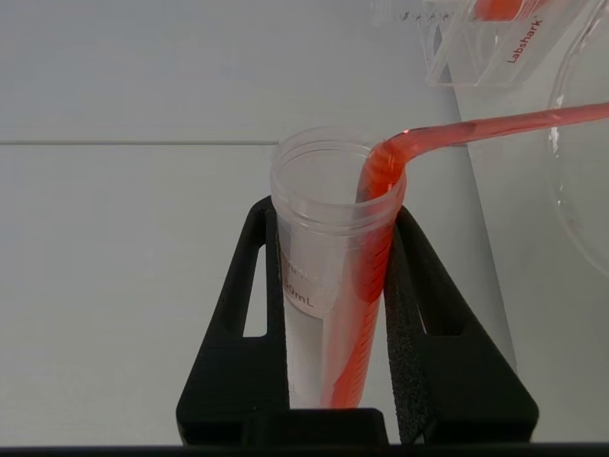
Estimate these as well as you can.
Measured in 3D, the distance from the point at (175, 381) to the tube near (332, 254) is 281 mm.
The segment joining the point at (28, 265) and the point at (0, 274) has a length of 26 mm.
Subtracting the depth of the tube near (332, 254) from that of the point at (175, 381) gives 228 mm.
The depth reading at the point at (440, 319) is 88 mm.
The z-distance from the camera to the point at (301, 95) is 443 mm.
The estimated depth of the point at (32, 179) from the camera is 396 mm.
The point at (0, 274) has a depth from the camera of 367 mm.
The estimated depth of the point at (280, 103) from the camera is 437 mm.
